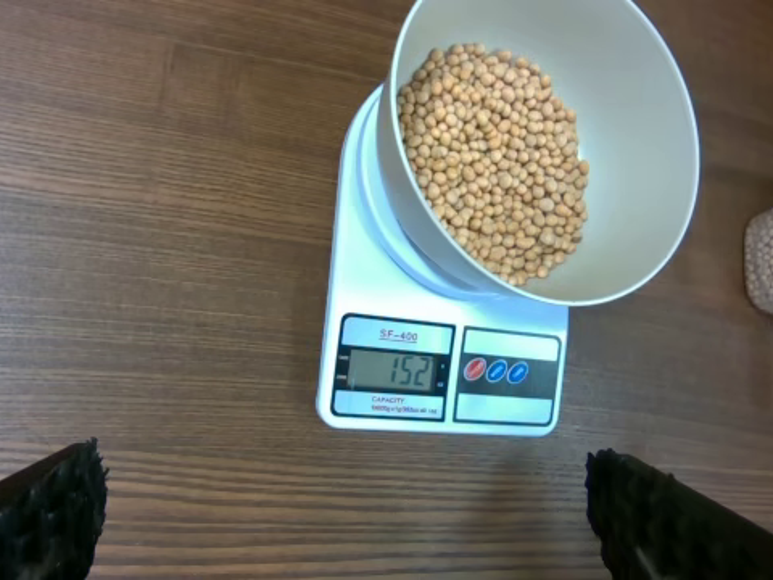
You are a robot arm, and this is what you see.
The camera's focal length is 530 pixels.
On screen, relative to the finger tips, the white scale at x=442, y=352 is higher.
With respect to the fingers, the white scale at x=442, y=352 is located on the right.
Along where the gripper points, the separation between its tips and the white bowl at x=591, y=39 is 0.237 m.
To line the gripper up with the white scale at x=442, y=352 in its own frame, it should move 0.046 m right and 0.089 m down.
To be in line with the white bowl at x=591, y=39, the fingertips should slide 0.123 m right.
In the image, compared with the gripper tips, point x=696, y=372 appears higher.
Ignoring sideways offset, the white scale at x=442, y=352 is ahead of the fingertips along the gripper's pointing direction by 0.180 m.
